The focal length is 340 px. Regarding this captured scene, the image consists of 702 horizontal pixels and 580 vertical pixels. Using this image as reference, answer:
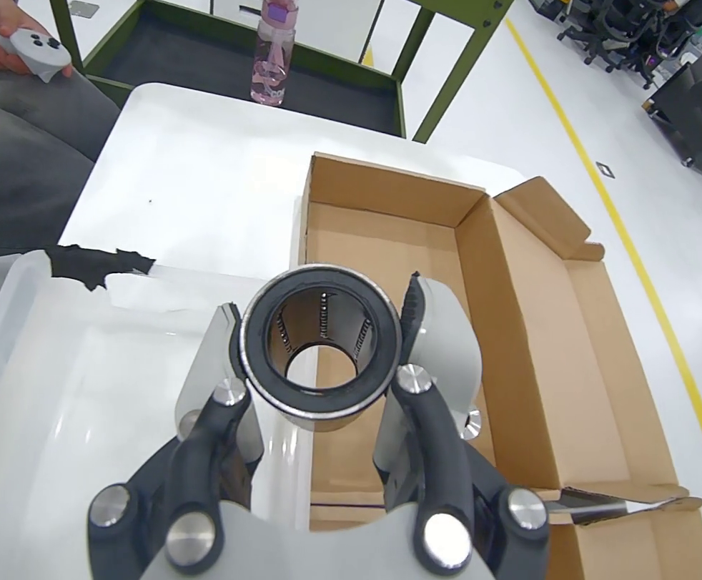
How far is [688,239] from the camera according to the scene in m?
2.06

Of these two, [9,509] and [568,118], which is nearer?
[9,509]

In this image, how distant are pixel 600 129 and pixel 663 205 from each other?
26.18 inches

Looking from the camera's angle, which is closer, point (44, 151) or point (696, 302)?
point (44, 151)

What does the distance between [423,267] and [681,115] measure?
362.8 cm

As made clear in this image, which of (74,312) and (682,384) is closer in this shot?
(74,312)

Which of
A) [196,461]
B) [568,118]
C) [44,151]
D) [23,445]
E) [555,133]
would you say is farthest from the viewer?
[568,118]

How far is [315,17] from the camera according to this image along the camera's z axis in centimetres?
154.0

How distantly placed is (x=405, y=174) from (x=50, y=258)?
32.7cm

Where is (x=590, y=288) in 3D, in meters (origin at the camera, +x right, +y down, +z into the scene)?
(0.346, -0.002, 0.501)

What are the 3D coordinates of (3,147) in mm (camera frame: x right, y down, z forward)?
(-424, -175, 381)

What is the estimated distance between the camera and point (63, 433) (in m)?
0.24

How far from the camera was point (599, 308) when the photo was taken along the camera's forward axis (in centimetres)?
48.5

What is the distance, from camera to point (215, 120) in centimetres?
44.0

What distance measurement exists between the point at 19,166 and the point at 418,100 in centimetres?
181.7

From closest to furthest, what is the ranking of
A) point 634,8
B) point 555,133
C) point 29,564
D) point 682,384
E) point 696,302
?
1. point 29,564
2. point 682,384
3. point 696,302
4. point 555,133
5. point 634,8

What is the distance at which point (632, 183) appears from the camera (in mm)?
2132

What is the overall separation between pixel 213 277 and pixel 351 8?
1799 mm

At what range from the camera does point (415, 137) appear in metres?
0.66

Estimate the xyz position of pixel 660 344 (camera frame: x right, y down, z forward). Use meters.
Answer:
(1.362, 0.237, 1.476)

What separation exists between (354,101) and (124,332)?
2.605 ft

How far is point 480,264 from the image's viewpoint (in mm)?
404

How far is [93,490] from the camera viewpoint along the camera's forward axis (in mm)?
230
